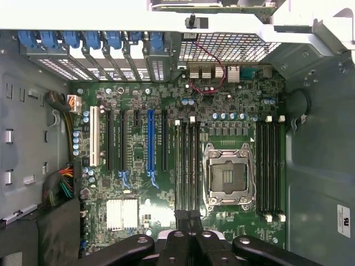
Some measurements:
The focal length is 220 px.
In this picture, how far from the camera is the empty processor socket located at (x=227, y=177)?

It's about 0.333 m away.

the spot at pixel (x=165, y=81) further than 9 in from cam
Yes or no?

yes

